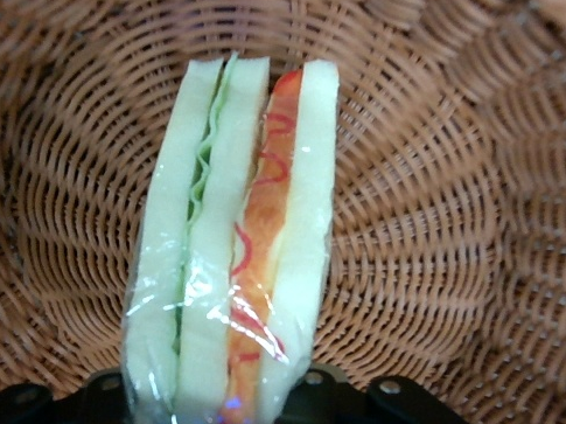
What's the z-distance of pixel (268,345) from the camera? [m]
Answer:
0.112m
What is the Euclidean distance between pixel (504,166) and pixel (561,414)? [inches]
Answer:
3.7in
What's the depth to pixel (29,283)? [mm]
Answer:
217mm
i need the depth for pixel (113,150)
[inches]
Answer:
7.4in
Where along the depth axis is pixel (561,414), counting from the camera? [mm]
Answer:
167mm
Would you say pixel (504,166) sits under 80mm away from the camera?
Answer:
no
